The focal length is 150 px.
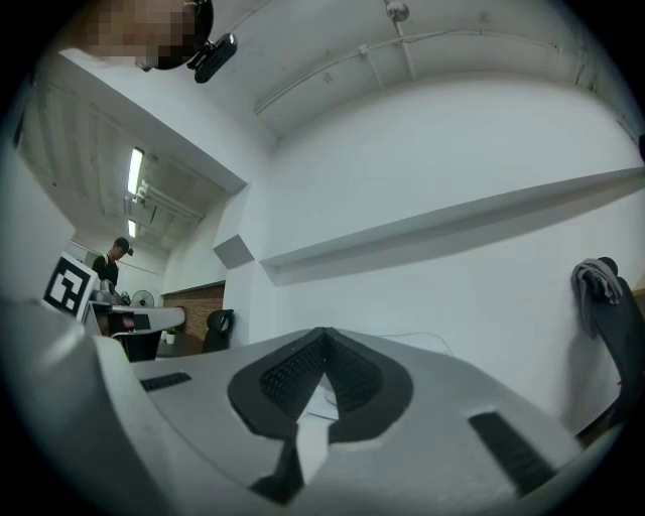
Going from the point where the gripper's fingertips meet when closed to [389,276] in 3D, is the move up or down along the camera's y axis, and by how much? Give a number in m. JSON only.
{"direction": "down", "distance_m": 0.054}

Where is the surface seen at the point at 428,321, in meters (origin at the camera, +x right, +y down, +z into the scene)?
(0.452, 0.290, 0.546)

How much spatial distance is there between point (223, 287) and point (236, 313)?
0.800 m

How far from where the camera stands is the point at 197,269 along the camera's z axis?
1.809 meters

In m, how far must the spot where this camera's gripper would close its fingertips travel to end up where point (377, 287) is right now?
0.671

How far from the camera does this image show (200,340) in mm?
1405

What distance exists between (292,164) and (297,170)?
15.7 cm

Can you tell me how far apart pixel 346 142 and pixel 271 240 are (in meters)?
0.881

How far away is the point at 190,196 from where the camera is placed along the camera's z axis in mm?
2423

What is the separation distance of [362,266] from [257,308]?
68.8 cm

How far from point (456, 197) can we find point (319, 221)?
652mm

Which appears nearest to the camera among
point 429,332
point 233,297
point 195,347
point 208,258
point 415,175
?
point 429,332

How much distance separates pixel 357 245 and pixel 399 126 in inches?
33.56

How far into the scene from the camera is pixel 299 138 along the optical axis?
1.382 m

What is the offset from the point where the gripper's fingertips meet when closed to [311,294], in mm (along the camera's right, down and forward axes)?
(-63, 187, 780)

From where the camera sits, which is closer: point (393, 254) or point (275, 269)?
point (393, 254)

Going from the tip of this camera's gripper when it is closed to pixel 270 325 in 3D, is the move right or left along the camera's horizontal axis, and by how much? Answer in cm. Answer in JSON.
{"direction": "left", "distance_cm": 34.4}

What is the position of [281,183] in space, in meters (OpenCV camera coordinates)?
(-0.348, -0.587, 1.173)

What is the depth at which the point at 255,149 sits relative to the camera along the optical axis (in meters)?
1.290

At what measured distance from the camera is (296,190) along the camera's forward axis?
1.022 metres

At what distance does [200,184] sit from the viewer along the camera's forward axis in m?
2.254

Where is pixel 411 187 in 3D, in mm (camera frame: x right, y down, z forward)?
(396, -300, 597)

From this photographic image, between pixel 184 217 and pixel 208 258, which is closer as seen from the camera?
pixel 208 258

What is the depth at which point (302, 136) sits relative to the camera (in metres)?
1.360

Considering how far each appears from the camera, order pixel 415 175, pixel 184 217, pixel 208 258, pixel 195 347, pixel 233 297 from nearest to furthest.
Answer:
pixel 415 175 < pixel 233 297 < pixel 195 347 < pixel 208 258 < pixel 184 217

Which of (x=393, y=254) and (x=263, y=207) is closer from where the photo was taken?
(x=393, y=254)

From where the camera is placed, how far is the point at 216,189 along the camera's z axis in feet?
8.026
